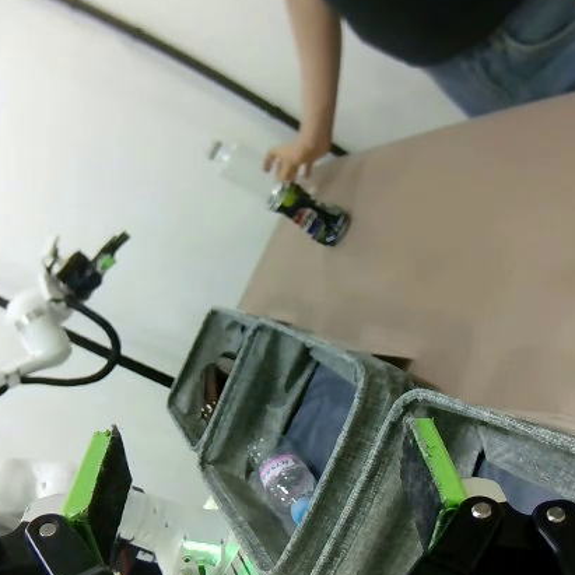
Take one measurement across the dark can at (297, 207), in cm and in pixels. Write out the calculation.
Actual size ≈ 13.4 cm
Edges: (271, 193), (344, 233)
Size in the image = √((344 - 271)² + (233 - 193)²) = 83 px
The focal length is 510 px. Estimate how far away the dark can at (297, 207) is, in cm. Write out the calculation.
Depth = focal length × actual size / size in the image = 510 × 13.4 / 83 = 82.3 cm
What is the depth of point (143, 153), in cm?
166.7
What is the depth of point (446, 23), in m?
0.53
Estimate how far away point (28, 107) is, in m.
1.51
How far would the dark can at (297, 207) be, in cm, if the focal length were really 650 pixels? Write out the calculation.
Depth = focal length × actual size / size in the image = 650 × 13.4 / 83 = 104.9 cm
